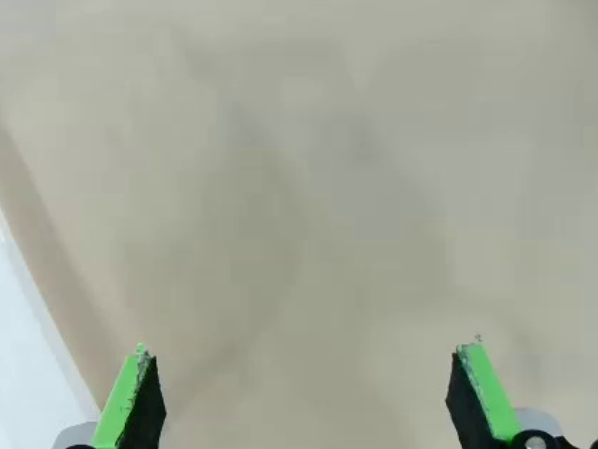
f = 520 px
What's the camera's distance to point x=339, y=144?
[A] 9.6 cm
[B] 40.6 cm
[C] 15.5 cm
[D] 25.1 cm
D

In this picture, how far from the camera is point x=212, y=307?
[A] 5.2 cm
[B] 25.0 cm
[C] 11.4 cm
B

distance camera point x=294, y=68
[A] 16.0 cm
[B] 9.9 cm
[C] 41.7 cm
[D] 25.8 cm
D

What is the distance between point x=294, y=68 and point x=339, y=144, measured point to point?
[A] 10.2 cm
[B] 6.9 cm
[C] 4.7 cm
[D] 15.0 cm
C

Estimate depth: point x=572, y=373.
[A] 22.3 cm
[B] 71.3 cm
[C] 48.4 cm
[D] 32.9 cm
A

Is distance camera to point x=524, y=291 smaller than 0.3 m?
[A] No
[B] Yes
B

